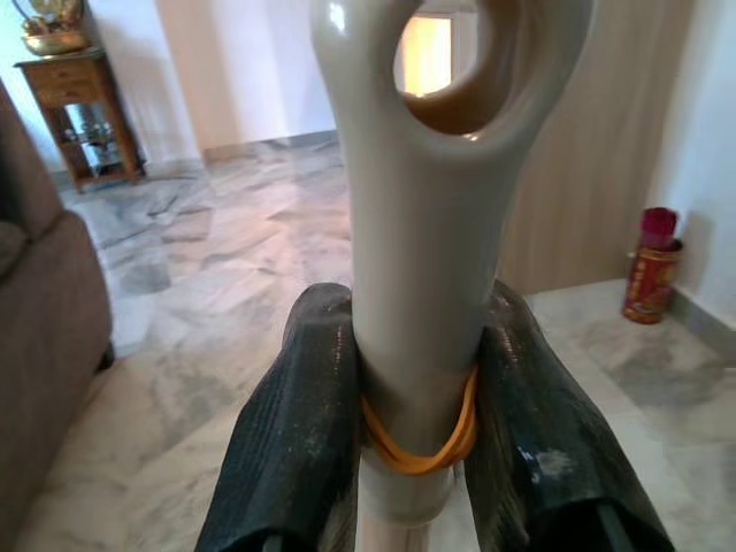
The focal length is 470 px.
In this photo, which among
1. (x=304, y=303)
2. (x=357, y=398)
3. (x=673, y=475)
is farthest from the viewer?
(x=673, y=475)

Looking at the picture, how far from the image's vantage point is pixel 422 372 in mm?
69

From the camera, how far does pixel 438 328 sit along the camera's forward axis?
0.066 meters

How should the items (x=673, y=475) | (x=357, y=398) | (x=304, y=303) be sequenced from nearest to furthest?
(x=357, y=398), (x=304, y=303), (x=673, y=475)

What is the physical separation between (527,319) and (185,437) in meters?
1.192

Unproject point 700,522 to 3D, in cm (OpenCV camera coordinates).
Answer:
(60.1, 45.5, 86.1)

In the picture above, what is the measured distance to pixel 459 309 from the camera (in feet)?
0.216

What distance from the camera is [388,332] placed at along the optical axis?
6.7 cm

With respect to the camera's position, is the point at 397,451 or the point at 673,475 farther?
the point at 673,475

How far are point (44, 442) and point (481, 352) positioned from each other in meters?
1.131

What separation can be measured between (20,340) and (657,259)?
1.420m

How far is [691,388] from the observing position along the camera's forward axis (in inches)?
42.47

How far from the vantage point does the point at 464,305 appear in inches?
2.60

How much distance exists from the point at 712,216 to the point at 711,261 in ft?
0.366

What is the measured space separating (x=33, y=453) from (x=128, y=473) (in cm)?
20.4

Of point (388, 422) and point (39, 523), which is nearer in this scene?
point (388, 422)

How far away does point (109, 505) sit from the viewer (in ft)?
3.231

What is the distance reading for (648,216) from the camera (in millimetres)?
1174

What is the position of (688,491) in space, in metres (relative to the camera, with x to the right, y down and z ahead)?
(0.606, 0.417, 0.899)

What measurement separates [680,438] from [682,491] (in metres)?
0.118

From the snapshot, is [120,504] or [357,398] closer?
[357,398]

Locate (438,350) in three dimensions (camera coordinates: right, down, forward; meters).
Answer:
(0.010, 0.011, 0.068)

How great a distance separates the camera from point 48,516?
3.197 ft
